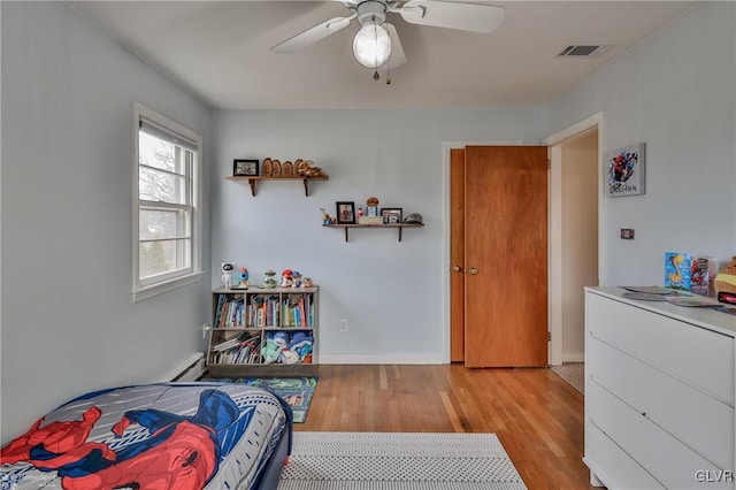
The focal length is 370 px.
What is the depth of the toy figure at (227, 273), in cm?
351.6
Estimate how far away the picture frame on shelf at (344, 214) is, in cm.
357.4
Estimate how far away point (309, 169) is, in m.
3.44
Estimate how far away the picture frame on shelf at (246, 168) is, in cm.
353.5
